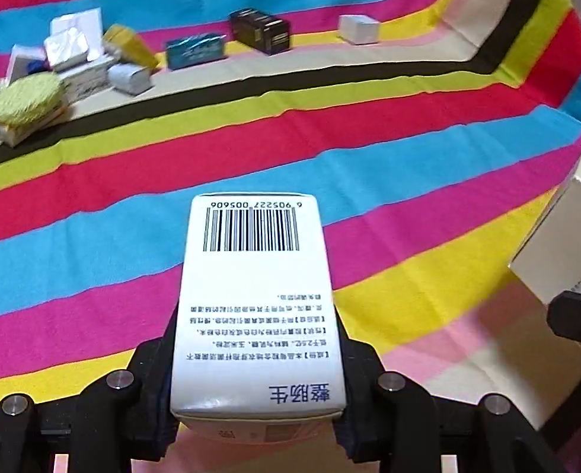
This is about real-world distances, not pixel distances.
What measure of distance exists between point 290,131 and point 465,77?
0.290 m

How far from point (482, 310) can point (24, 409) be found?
0.214m

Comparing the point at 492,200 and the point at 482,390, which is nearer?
the point at 482,390

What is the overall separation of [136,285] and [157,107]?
20.1cm

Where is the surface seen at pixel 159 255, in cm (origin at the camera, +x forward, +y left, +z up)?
(20.2, 7.5, -1.2)

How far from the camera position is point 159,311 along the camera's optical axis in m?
0.179

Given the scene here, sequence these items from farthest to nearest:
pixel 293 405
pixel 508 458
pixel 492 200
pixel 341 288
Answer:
pixel 492 200 > pixel 341 288 > pixel 293 405 > pixel 508 458

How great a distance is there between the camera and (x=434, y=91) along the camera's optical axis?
0.369 m

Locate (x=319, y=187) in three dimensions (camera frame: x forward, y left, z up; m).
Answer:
(0.248, -0.020, 0.033)

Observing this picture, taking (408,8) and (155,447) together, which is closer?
(155,447)

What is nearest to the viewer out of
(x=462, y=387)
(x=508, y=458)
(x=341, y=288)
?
(x=508, y=458)

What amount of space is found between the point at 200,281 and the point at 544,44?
1.742 ft

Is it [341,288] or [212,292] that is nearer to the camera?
[212,292]

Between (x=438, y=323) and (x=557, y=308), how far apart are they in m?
0.074

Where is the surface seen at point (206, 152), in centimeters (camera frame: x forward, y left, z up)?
(26.9, 6.4, 6.4)

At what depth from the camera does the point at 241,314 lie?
93 mm

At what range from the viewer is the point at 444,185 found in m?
0.259

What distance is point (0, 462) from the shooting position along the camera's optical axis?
0.146 ft

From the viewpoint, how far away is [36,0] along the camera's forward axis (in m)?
0.312

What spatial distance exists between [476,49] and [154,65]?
1.514 feet

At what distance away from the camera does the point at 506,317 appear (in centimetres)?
18.6

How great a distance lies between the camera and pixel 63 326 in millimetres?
165

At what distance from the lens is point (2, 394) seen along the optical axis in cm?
13.3
